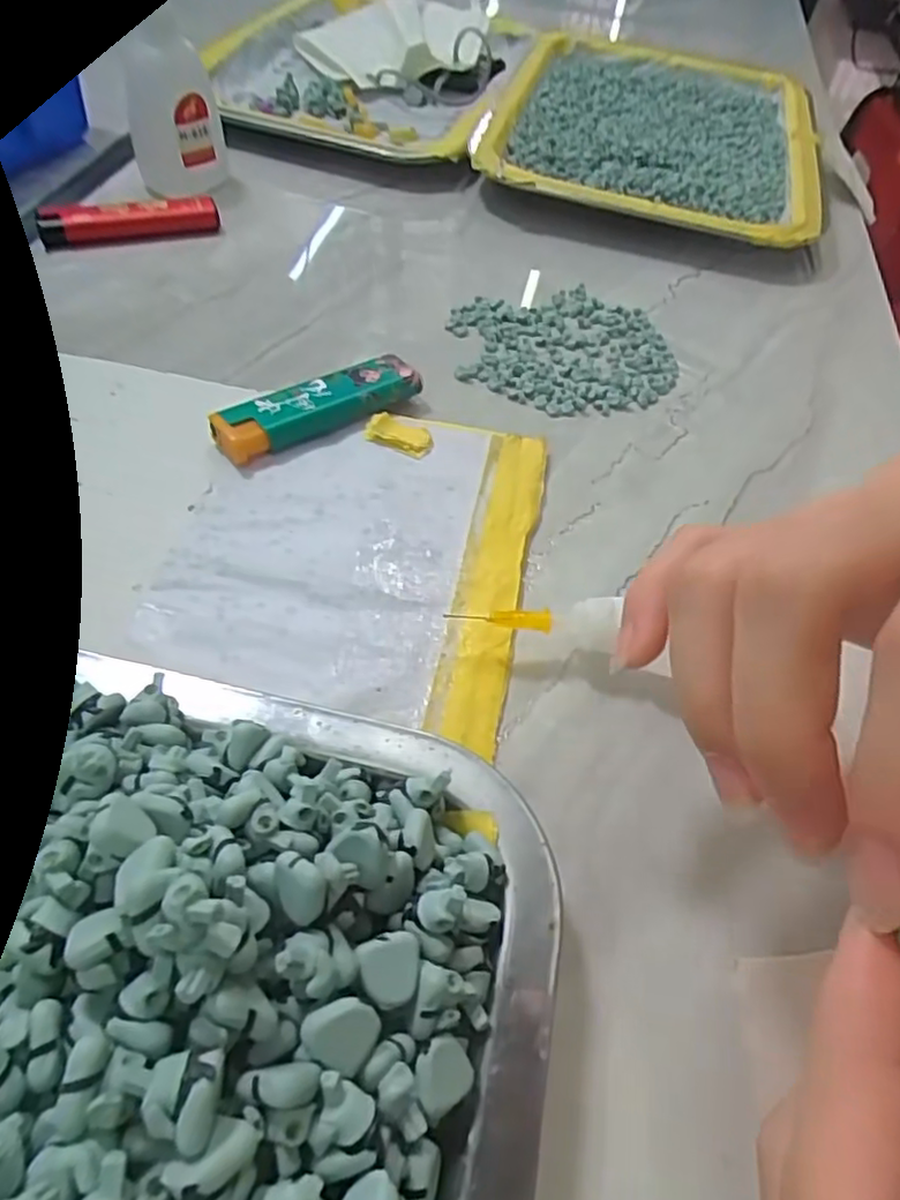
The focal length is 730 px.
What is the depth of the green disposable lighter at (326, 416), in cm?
26.7
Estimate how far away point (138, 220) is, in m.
0.334
